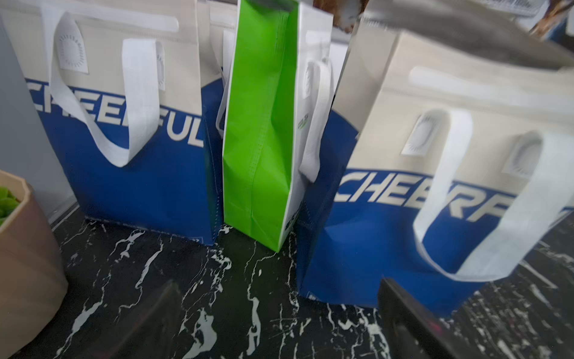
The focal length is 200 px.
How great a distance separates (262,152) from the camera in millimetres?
223

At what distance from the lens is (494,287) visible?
31.7 cm

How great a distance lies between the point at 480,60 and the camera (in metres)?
0.129

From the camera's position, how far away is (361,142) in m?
0.146

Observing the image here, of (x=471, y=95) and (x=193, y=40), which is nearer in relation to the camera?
(x=471, y=95)

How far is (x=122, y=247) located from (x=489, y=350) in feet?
1.537

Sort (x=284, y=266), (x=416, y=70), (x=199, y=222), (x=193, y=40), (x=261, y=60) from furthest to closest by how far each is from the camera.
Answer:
(x=284, y=266) → (x=199, y=222) → (x=261, y=60) → (x=193, y=40) → (x=416, y=70)

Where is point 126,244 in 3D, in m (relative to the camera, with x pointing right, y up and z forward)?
(-0.217, -0.082, 0.267)

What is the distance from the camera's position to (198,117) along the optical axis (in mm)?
187

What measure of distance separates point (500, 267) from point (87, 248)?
0.448 m

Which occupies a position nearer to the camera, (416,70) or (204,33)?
(416,70)

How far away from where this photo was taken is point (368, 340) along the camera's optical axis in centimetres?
23.5

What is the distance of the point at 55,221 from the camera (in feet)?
0.898

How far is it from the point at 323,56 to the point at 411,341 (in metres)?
0.193

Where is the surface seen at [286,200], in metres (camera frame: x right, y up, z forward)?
(-0.001, -0.023, 0.232)

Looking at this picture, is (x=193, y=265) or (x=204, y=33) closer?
(x=204, y=33)

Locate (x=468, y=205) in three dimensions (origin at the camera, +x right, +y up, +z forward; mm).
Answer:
(149, -20, 172)

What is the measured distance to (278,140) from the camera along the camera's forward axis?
0.212 meters

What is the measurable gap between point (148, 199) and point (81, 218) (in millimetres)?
140

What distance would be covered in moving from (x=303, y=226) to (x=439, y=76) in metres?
0.225

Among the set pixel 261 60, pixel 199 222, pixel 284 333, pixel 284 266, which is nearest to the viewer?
pixel 261 60

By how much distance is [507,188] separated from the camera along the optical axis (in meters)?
0.161

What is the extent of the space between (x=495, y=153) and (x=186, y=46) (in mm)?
252
